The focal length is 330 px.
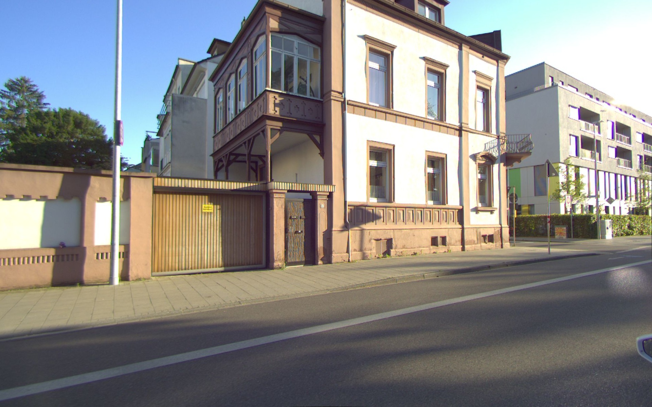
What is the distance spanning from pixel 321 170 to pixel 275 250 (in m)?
3.35

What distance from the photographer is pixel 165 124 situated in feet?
66.3

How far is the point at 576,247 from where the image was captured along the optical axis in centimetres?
1694

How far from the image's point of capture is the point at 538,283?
750 cm

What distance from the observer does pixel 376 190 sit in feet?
42.4

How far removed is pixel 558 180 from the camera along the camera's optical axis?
2871cm

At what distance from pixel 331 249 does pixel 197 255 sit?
4.20 m

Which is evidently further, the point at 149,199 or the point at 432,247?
the point at 432,247

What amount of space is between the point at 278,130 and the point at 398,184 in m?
5.12

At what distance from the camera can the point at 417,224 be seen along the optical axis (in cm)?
1360

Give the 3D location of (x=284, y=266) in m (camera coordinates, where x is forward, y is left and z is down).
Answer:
(10.41, 1.38, 1.82)

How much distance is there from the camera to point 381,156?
43.7 feet

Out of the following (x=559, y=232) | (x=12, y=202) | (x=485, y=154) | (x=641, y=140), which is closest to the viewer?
(x=12, y=202)

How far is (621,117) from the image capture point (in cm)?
4145

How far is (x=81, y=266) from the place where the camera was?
24.9ft

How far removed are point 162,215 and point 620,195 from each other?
5176 cm

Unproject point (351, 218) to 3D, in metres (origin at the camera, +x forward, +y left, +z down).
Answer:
(11.86, -0.82, 0.42)

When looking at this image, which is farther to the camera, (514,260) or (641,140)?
(641,140)

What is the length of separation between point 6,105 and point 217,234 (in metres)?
74.5

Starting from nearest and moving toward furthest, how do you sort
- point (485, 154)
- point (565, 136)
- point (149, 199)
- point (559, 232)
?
point (149, 199), point (485, 154), point (559, 232), point (565, 136)

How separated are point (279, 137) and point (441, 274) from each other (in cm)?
741

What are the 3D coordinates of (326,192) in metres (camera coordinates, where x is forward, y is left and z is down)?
(11.34, 0.06, -0.45)

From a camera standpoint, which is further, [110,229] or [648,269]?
[648,269]
